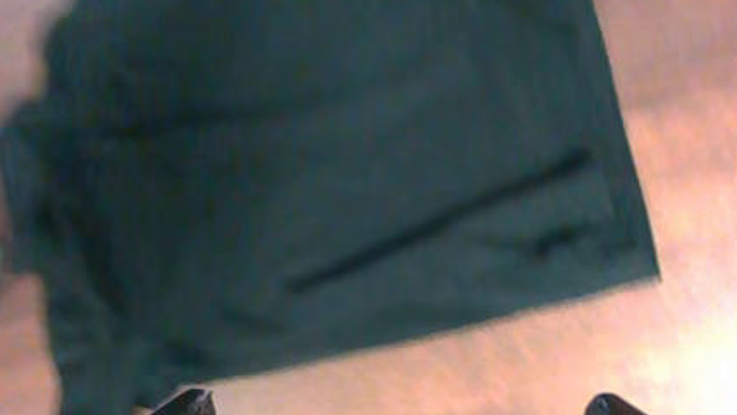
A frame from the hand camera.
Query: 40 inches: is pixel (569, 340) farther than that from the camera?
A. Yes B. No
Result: B.
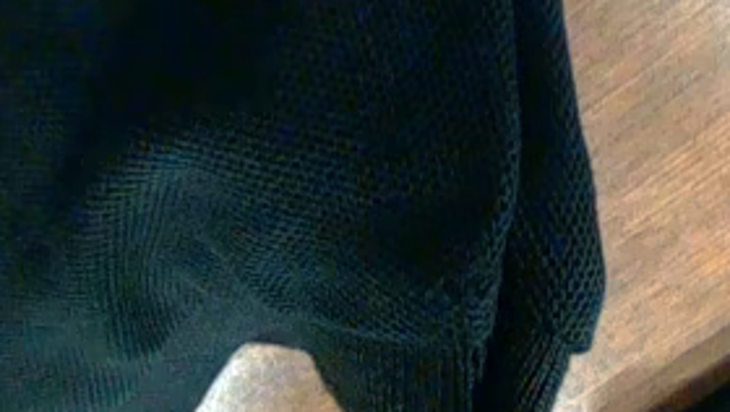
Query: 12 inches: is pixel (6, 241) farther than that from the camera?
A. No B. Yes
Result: A.
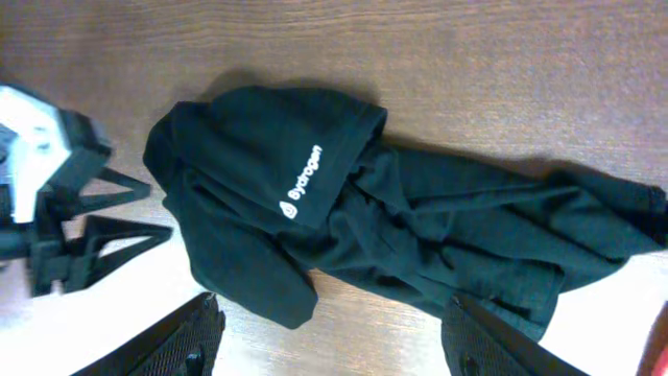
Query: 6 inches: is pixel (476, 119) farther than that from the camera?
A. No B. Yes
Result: B.
